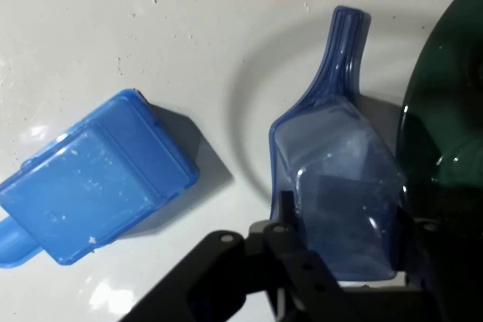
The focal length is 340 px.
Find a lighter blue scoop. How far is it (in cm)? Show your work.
Location: (95, 183)
Endpoints: (43, 148), (112, 242)
Size in the image = sqrt((112 - 43)**2 + (242 - 148)**2) = 117 px
True size ~ 4.9 cm
Depth = focal length * true size / size in the image = 340 * 4.9 / 117 = 14.2 cm
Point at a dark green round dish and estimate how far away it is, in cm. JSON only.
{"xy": [471, 60], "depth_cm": 18.6}
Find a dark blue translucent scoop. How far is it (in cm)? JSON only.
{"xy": [335, 155], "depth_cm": 14.9}
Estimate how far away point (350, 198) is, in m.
0.145
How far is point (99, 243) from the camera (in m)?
0.155
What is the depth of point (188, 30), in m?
0.179
